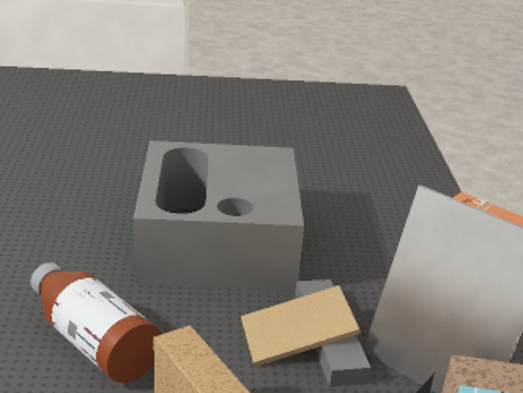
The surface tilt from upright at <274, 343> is 73 degrees.
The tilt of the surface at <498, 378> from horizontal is 0 degrees.
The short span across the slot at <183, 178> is 47 mm.
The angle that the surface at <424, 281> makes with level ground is 73 degrees.
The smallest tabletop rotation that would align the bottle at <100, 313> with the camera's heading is 45 degrees.
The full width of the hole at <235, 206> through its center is 35 mm.
